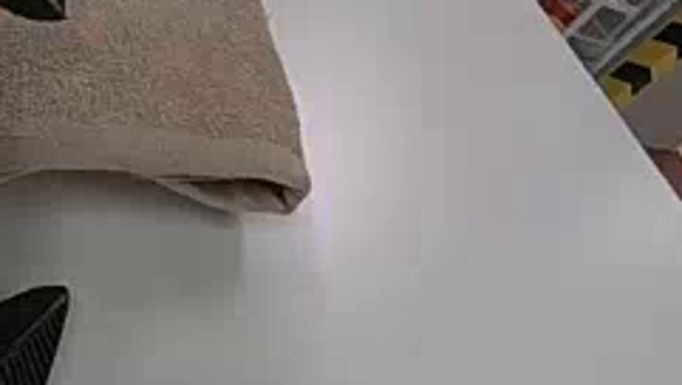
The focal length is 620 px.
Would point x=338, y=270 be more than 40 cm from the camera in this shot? no
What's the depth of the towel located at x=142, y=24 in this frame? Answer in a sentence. The camera sees the towel located at x=142, y=24 at a depth of 22.8 cm.
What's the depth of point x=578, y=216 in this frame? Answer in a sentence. From where the picture was taken, point x=578, y=216 is about 38.0 cm away.
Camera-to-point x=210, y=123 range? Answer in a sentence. The z-distance from the camera to point x=210, y=123 is 21.3 cm.
